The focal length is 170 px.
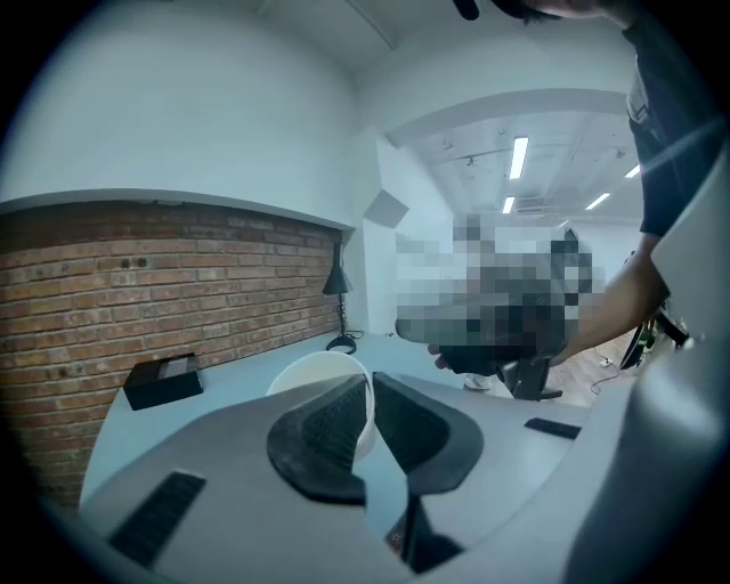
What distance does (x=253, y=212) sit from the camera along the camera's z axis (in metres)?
0.69

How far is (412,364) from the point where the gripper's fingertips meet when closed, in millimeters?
573

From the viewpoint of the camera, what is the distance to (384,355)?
70.4cm

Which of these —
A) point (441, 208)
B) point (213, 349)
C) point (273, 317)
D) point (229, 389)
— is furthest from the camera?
point (441, 208)

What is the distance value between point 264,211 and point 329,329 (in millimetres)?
756

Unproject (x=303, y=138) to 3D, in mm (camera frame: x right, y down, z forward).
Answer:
(-340, -820, 728)

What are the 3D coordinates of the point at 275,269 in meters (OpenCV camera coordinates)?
(-0.454, -0.096, 0.797)

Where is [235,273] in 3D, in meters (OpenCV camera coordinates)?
(-0.570, -0.069, 0.644)

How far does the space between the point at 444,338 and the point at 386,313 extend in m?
1.09

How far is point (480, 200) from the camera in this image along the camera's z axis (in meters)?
3.57

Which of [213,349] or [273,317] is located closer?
[213,349]

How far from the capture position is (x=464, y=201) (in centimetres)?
368.9

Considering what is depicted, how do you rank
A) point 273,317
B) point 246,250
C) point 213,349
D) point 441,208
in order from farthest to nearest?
point 441,208, point 273,317, point 246,250, point 213,349

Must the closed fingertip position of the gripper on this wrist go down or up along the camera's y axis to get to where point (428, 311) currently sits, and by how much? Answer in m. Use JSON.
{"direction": "up", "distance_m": 0.034}

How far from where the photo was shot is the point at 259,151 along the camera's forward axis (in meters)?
0.56

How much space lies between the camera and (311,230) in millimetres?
966

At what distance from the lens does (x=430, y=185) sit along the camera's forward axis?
2.42 metres

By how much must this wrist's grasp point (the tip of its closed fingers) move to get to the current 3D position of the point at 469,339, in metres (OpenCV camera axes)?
(0.073, -0.014, 0.012)

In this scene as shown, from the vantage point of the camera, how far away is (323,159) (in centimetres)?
84.5

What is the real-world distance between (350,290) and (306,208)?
1.530 ft

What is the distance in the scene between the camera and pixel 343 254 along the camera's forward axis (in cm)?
113.9

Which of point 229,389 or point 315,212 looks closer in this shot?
point 229,389

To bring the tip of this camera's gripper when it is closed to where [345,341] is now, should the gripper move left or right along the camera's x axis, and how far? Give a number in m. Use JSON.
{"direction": "left", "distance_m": 0.115}

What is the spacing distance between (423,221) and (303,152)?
1.65 m

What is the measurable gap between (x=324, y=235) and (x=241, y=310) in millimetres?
646

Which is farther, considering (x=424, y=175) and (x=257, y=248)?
(x=424, y=175)
